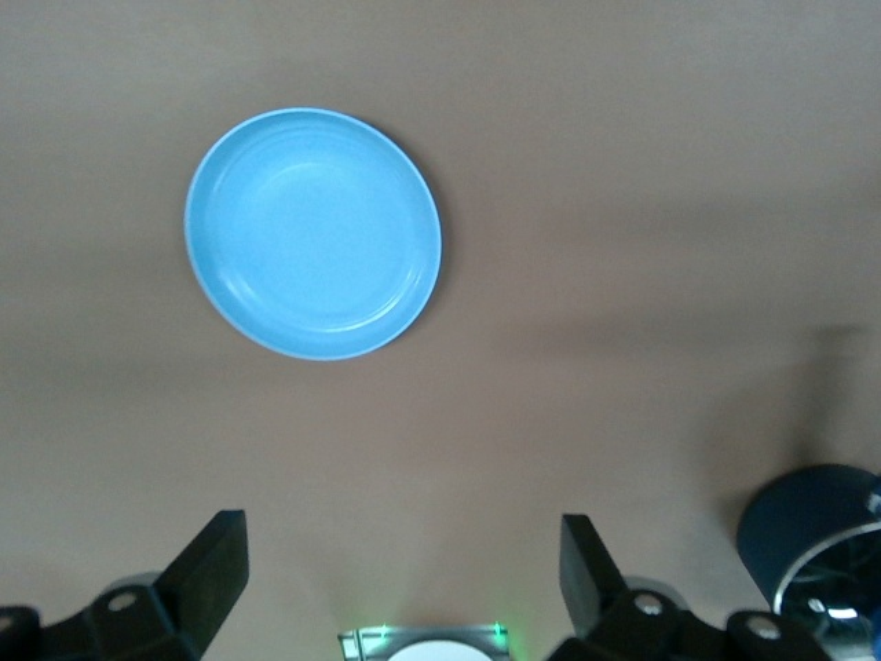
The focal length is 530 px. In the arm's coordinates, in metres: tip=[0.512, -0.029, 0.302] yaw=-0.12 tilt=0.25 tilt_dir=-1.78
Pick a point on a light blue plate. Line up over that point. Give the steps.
Light blue plate: pixel (313, 234)
Spot straight below the gripper: (434, 279)
Gap right in the image ≈ -0.098 m
Gap up in the image ≈ 0.035 m
Image right, in the arm's axes = (cos(yaw), sin(yaw)) = (cos(-0.12), sin(-0.12)) = (0.993, -0.120)
Image up, in the arm's axes = (-sin(yaw), cos(yaw)) = (0.120, 0.993)
Move = gap right × image right + gap up × image up = -0.098 × (0.993, -0.120) + 0.035 × (0.120, 0.993) = (-0.093, 0.047) m
Target = tip + move = (0.512, -0.029) + (-0.093, 0.047) = (0.419, 0.018) m
Length of the move = √((-0.093)² + 0.047²) = 0.104 m
Lined up before moving (within 0.02 m)? 0.104 ≥ 0.02, so no
